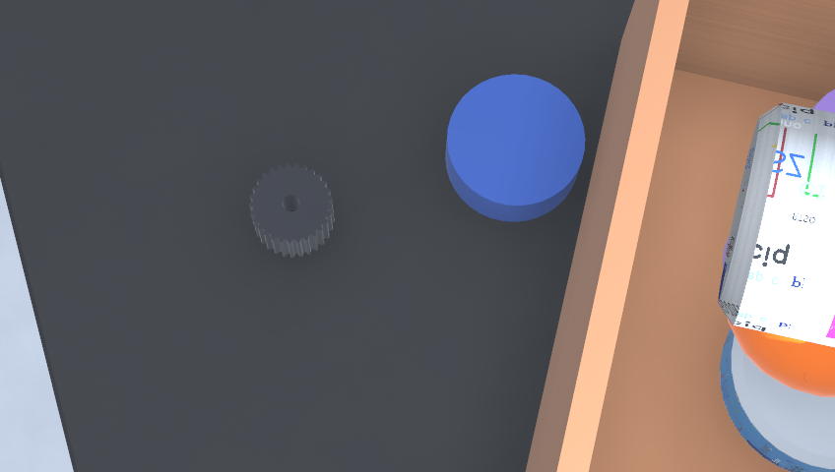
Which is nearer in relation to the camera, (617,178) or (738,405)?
(617,178)

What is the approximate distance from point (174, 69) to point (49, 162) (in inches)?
2.69

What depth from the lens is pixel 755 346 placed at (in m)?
0.64

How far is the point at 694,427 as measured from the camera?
75.1cm

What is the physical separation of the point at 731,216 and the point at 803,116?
0.21 meters

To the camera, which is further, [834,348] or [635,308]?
[635,308]

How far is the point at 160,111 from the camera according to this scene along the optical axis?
78.7 centimetres

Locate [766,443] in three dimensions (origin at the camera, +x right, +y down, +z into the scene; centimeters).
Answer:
(14.1, 8.4, 72.4)

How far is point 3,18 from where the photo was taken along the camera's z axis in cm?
79.8

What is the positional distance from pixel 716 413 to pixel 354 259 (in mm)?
166

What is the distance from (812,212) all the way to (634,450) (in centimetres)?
22.5

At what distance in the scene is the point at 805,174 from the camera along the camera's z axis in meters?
0.55

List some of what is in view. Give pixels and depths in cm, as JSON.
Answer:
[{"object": "cylinder", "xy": [514, 147], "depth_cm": 75.8}]

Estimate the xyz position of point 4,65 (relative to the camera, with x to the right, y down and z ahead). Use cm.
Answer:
(-18.2, -7.5, 79.2)

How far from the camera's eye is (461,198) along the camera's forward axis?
0.78 m

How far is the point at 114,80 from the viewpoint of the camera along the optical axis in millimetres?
791

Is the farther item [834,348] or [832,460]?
[832,460]

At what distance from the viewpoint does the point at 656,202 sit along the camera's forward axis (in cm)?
77.6
